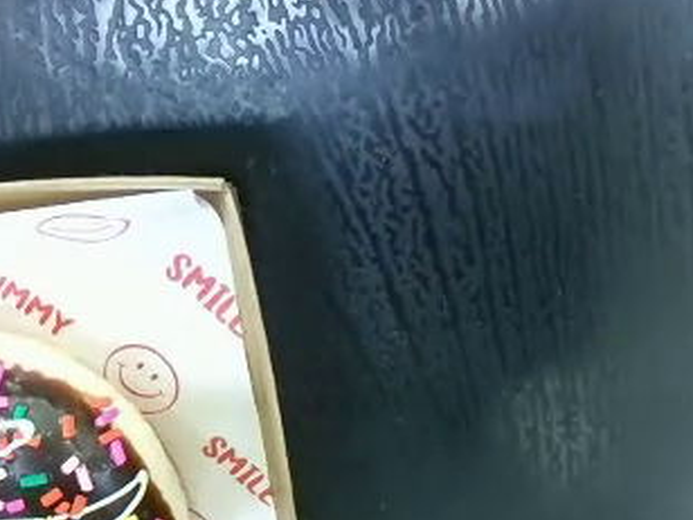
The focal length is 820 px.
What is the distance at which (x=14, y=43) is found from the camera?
0.490 feet

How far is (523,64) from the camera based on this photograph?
14.4 centimetres

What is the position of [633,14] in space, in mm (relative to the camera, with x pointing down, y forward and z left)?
(-45, 138, -52)

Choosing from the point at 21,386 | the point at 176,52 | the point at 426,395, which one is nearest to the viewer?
the point at 21,386

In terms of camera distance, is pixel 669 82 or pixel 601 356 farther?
pixel 601 356

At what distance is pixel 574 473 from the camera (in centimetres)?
17.4

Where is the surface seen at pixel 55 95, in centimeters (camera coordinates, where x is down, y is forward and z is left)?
(-3.4, 15.3, 5.7)

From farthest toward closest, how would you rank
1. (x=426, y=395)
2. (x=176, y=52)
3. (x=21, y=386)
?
(x=426, y=395)
(x=176, y=52)
(x=21, y=386)

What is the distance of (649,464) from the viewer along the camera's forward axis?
17.1 centimetres

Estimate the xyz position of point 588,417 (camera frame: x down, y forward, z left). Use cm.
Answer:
(3.2, 16.9, -5.3)

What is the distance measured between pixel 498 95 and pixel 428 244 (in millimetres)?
32

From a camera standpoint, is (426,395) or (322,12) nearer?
(322,12)

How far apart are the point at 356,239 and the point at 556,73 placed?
0.163 feet

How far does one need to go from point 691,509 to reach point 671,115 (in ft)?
0.302

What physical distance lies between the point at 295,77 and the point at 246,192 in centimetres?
2.5

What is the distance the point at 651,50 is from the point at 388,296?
2.75 inches

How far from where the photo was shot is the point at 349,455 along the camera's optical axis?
17.7 cm

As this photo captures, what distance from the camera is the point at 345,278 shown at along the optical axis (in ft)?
0.532

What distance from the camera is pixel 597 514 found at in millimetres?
178

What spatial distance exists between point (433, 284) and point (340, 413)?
0.117 feet

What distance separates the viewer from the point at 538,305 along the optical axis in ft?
0.526

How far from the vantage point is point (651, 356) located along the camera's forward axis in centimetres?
16.2
